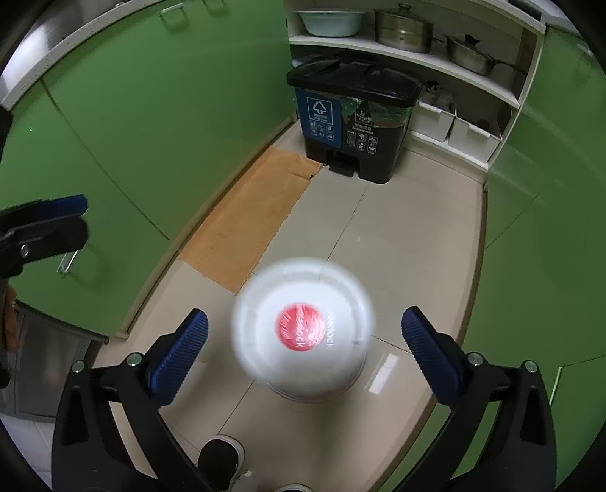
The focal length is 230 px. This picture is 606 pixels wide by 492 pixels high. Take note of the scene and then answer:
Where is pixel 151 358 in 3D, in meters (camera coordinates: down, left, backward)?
(0.041, 0.055, -0.064)

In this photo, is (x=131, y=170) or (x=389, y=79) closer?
(x=131, y=170)

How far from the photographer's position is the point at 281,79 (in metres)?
0.799

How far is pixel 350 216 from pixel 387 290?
274 millimetres

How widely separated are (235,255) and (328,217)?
0.328 metres

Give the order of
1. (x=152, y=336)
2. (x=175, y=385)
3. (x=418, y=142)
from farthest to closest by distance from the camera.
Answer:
(x=418, y=142) → (x=152, y=336) → (x=175, y=385)

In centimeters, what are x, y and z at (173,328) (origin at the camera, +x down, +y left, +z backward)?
(26.7, 41.3, -63.0)

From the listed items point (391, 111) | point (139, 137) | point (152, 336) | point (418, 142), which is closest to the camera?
point (139, 137)

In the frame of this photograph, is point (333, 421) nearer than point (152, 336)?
Yes

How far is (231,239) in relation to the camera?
2.498 feet

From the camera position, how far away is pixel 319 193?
2.670ft

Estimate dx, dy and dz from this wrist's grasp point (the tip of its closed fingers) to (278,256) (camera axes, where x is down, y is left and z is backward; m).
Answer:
(-0.002, 0.077, -0.585)

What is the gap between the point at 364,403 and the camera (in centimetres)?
48.1

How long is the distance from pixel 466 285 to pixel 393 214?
344mm

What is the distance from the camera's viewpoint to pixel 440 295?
0.594 meters

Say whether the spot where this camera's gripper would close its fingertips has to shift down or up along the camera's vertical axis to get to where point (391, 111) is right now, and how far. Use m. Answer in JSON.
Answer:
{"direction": "up", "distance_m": 0.403}

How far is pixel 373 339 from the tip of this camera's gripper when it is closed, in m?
0.520

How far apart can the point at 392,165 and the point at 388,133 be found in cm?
16.6

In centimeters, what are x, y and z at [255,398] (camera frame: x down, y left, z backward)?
(40.8, 12.6, -51.3)

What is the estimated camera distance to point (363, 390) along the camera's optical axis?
0.500m

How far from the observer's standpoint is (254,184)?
869 millimetres

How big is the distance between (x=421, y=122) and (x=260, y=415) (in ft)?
3.742

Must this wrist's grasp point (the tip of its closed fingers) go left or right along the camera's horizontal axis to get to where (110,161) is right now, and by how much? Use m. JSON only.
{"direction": "left", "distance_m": 0.461}

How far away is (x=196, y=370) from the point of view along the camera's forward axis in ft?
1.830

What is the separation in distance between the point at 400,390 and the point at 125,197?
0.883 metres

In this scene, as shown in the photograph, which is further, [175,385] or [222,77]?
[222,77]

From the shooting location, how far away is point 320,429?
1.499 ft
